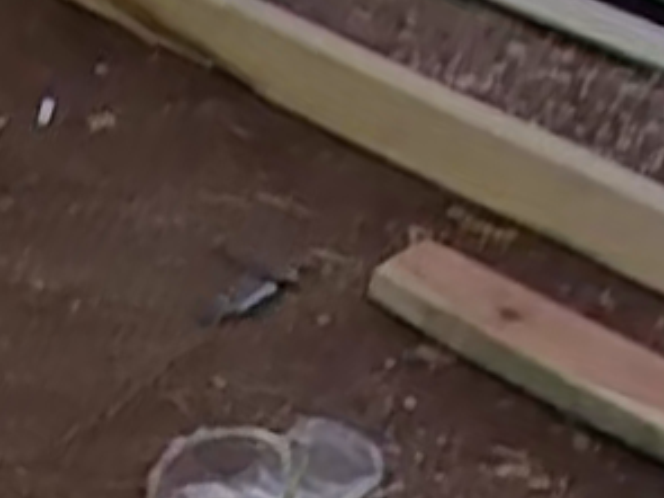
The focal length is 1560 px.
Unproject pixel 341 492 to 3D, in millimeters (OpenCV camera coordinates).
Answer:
(5, 134, 863)

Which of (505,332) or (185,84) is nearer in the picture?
(505,332)

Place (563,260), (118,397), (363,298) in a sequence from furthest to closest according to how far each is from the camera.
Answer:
(563,260), (363,298), (118,397)

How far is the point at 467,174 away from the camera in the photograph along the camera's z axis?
1.184m

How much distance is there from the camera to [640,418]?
96.0 centimetres

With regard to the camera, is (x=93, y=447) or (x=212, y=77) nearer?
(x=93, y=447)

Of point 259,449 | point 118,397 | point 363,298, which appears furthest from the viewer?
point 363,298

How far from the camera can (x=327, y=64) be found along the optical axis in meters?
1.204

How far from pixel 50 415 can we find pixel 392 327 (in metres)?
0.249

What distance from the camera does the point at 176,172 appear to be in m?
1.127

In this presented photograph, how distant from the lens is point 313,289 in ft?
3.447

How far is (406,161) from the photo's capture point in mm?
1201

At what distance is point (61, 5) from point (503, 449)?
0.599 meters

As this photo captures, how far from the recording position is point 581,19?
1.481 m

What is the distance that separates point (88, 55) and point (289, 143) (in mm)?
188

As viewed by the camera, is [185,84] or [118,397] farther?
[185,84]

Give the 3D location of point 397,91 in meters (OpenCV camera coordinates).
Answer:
(0.049, -0.120, 1.212)

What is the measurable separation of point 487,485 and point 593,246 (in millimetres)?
278

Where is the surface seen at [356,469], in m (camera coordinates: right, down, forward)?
(0.013, 0.120, 0.854)

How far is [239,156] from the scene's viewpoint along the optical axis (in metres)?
1.168

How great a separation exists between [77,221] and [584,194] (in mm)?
365

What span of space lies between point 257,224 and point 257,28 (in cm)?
17.7

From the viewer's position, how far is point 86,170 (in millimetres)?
1142
